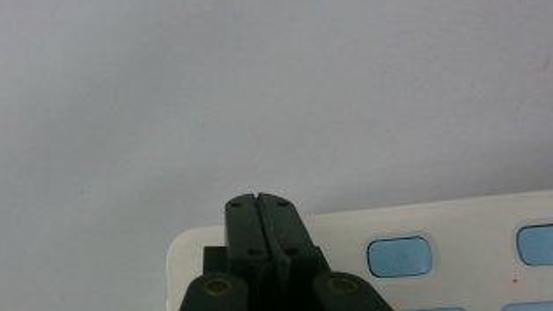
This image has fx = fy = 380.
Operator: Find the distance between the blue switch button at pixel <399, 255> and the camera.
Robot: approx. 115 mm
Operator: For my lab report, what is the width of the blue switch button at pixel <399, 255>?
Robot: approx. 12 mm
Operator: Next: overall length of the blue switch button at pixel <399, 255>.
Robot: approx. 18 mm
